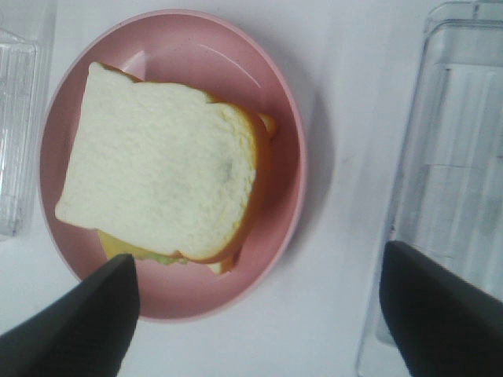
[request] Estimate the vertical offset, in the gripper's own frame, from the end-effector axis to the plate at (189,47). Use a full sentence.
[reply] According to the wrist camera, the plate at (189,47) sits relative to the claw's center line at 0.057 meters up.
[request] Along the gripper's pointing direction, would the plate at (189,47) lie beyond a 0.3 meters advance?
[reply] nope
[request] Need the left-right offset of the plate at (189,47) wrt the fingertips. Use a full sentence.
[reply] To line the gripper up with the plate at (189,47), it needs to move 0.039 meters to the left.
